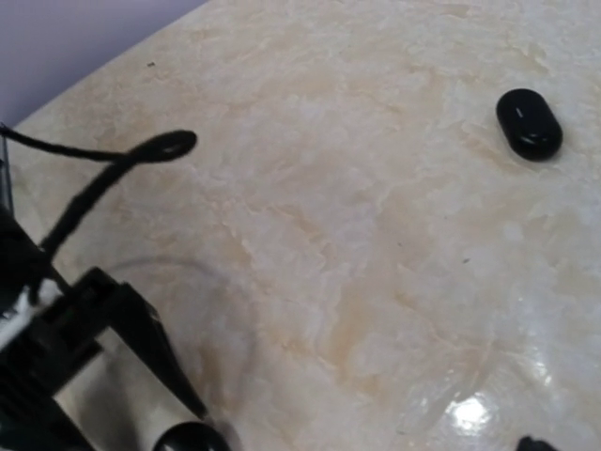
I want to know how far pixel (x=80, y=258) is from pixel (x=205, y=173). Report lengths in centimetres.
13.5 centimeters
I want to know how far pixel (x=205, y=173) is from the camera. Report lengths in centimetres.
41.9 centimeters
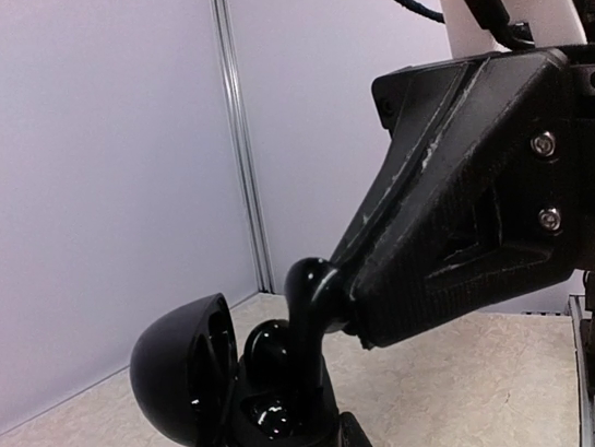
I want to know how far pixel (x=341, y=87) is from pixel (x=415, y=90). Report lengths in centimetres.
73.1 centimeters
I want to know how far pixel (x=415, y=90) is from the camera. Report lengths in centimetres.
10.9 centimeters
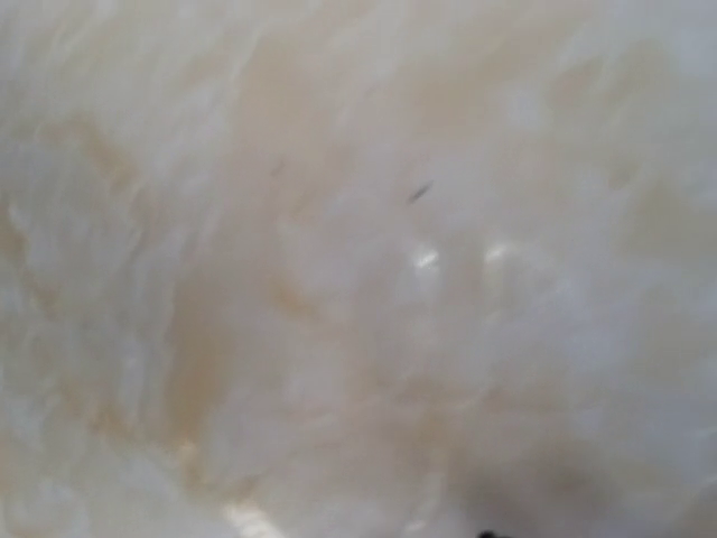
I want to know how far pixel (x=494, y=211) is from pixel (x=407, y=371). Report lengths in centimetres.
4.9 centimeters
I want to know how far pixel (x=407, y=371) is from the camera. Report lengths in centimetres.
14.9 centimeters
